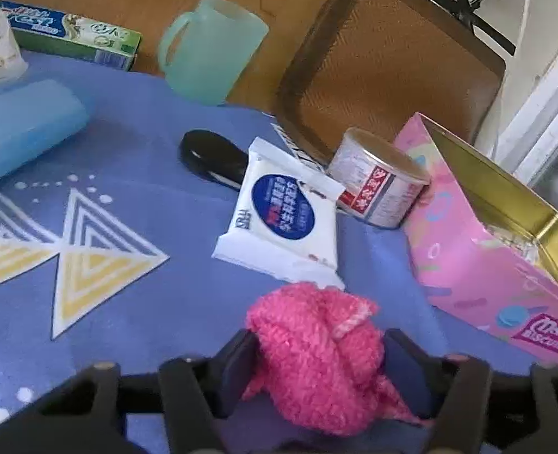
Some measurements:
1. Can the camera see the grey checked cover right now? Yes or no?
No
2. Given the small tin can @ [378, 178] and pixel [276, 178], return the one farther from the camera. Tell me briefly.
Looks like the small tin can @ [378, 178].
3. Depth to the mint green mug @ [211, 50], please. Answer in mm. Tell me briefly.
Roughly 372 mm from the viewpoint.
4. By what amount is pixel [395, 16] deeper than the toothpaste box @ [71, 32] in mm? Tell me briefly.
121 mm more distance.
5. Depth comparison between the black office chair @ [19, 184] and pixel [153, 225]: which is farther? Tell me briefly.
I'd need a view that shows the black office chair, and this one doesn't.
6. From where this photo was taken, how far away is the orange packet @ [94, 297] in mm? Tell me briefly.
This photo doesn't show any orange packet.
